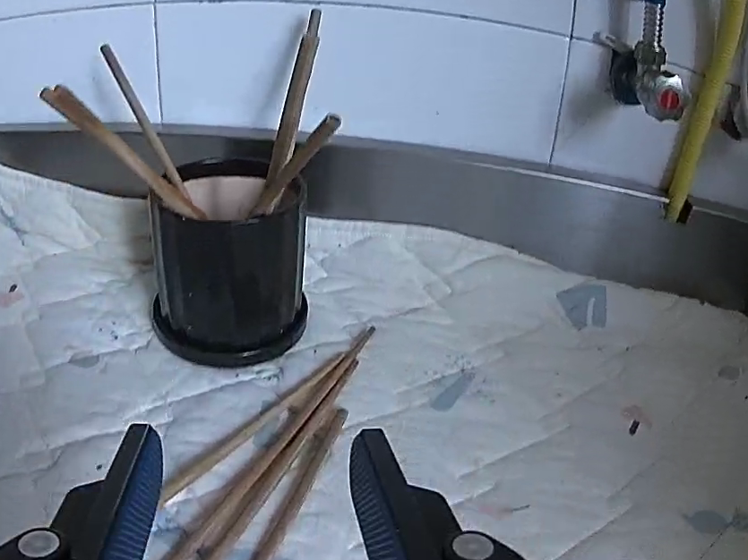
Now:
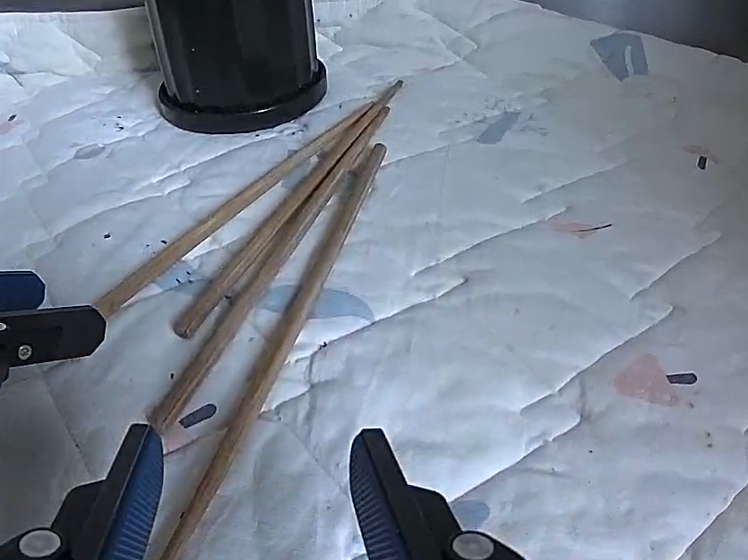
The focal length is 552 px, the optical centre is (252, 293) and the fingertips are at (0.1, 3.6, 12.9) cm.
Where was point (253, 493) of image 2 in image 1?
out of view
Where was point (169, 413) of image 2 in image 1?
out of view
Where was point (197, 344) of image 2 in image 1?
out of view
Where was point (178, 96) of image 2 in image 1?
[171, 321]
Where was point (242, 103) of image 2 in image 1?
[228, 341]
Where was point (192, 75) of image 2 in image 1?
[186, 311]
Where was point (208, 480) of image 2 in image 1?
out of view
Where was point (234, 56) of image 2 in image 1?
[227, 299]
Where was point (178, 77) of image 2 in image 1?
[173, 306]
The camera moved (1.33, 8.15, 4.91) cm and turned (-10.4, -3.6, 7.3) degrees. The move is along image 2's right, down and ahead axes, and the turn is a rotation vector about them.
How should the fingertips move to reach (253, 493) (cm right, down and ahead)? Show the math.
Same point in image 1: out of view, so can't triangulate
Depth ≈ 16.3 cm
Right of the camera ≈ 0.0 cm
Down from the camera ≈ 6.2 cm
From the fingertips = (right, down, depth) - fingertips = (0.0, 6.2, 16.3) - (0.1, 3.6, 12.9) = (-0.1, 2.6, 3.4) cm
Between the fingers? no
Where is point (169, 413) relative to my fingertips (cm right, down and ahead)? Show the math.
Same point in image 1: out of view, so can't triangulate
Depth ≈ 18.6 cm
Right of the camera ≈ -2.9 cm
Down from the camera ≈ 4.2 cm
From the fingertips = (right, down, depth) - fingertips = (-2.9, 4.2, 18.6) - (0.1, 3.6, 12.9) = (-3.0, 0.6, 5.7) cm
Between the fingers? no
